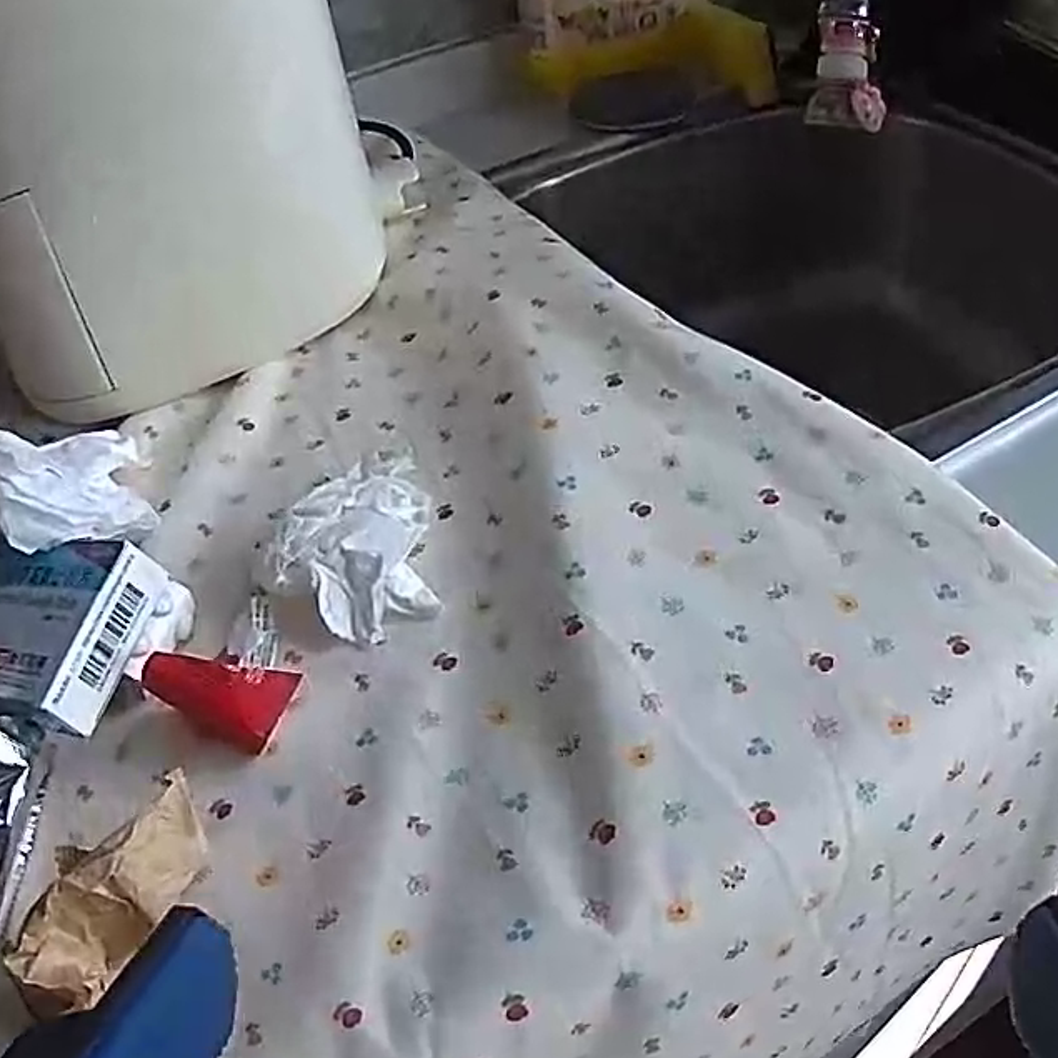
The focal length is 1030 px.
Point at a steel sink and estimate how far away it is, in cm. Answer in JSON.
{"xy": [837, 262], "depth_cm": 68.2}
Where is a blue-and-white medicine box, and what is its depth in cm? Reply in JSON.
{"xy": [70, 628], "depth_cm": 29.6}
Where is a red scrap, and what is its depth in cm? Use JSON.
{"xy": [229, 695], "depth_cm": 30.3}
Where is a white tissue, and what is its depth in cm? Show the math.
Pixel: (354, 545)
Edges: (277, 596), (433, 523)
Size in pixels = sqrt((433 - 277)^2 + (596 - 523)^2) = 172 px
Physical size: about 6.1 cm
Distance from the camera = focal length * physical size / size in pixels = 1030 * 6.1 / 172 = 36.5 cm
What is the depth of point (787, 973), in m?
0.31
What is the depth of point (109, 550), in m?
0.32
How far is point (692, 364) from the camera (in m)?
0.40
